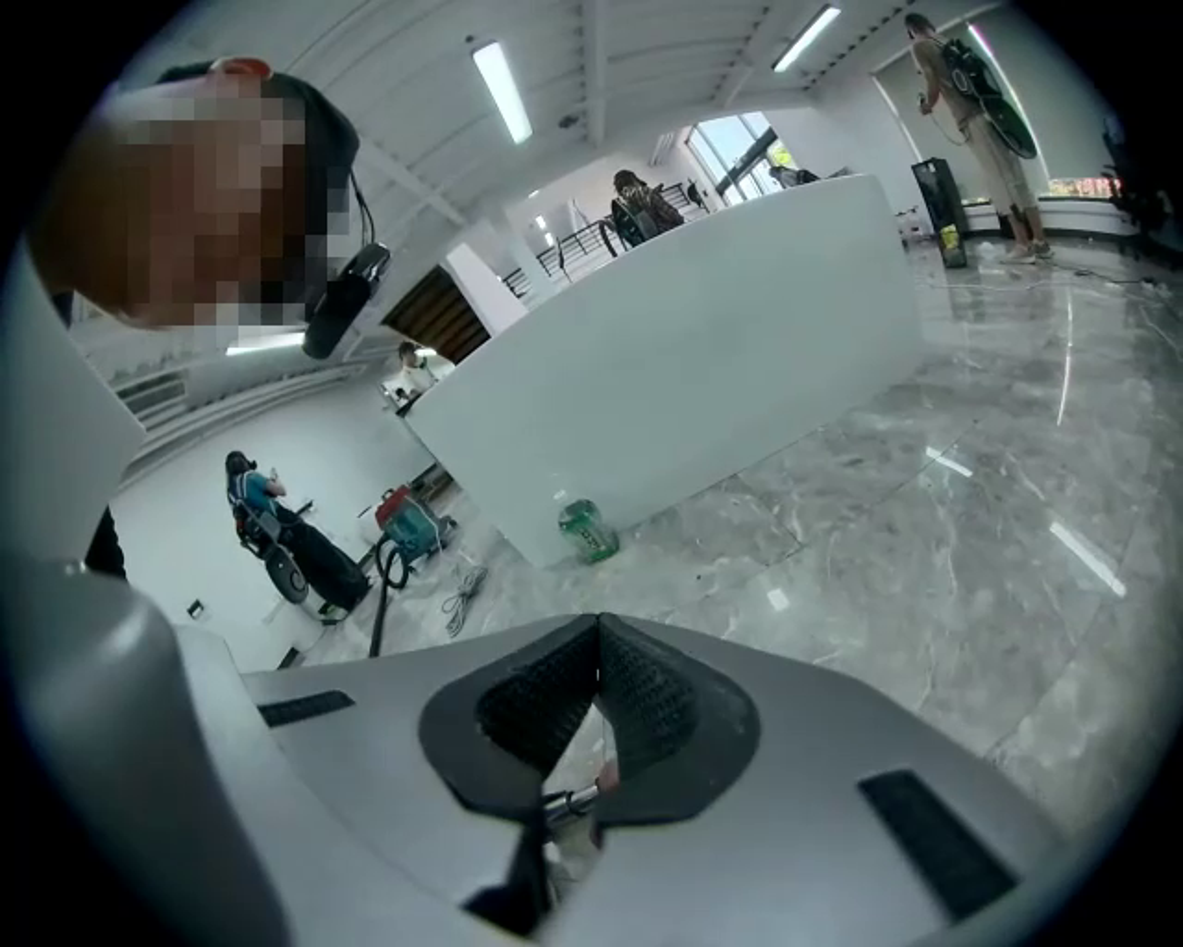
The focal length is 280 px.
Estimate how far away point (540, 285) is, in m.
3.013
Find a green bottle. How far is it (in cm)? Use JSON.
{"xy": [581, 520], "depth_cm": 62.9}
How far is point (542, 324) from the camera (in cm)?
52.1
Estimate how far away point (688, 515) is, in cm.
65.5
